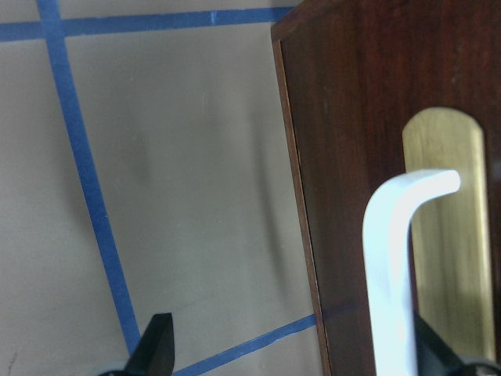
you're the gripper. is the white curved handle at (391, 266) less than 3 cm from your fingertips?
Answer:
No.
